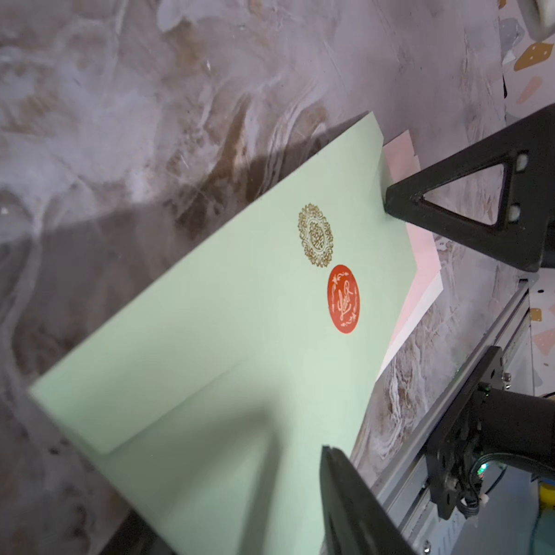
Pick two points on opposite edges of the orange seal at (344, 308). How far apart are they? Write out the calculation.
Physical span ≈ 3.2 cm
Edges: (340, 265), (347, 333)
Span in the image = √((347 − 340)² + (333 − 265)²) = 68 px
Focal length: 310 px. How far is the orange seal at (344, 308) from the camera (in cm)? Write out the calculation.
Depth = focal length × physical span / span in the image = 310 × 3.2 / 68 = 14.6 cm
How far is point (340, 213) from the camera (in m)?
0.159
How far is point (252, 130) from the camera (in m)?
0.137
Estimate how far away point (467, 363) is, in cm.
31.5
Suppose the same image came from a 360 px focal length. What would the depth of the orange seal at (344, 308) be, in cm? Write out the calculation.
Depth = focal length × physical span / span in the image = 360 × 3.2 / 68 = 16.9 cm
